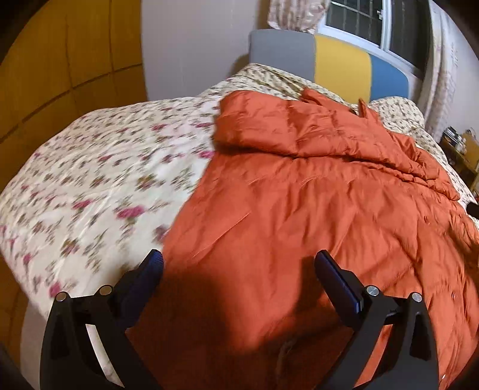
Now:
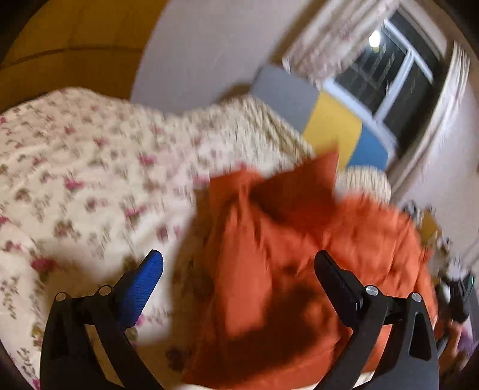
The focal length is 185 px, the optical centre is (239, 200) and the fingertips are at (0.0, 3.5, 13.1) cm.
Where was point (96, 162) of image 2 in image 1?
[119, 141]
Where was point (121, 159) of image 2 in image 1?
[139, 133]
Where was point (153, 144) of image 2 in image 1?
[164, 117]
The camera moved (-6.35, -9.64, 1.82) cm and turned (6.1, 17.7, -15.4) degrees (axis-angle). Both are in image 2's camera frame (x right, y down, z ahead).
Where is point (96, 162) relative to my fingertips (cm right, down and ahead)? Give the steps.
Same point in image 1: (119, 141)
Lens distortion: too large to triangulate
Depth by eye ≈ 20.0 cm
Right of the camera ≈ -20.2 cm
Down from the camera ≈ -5.4 cm
Offset = (right, down, depth) - fingertips = (-20.2, -5.4, 20.0) - (0.0, 3.5, 13.1) = (-20.2, -8.9, 6.9) cm
Is that point where the fingertips would close? no
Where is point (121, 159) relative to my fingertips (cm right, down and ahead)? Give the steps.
Same point in image 1: (139, 133)
Lens distortion: too large to triangulate
Depth by eye ≈ 22.6 cm
Right of the camera ≈ -17.3 cm
Down from the camera ≈ -6.0 cm
Offset = (right, down, depth) - fingertips = (-17.3, -6.0, 22.6) - (0.0, 3.5, 13.1) = (-17.3, -9.5, 9.5) cm
Is that point where the fingertips would close? no
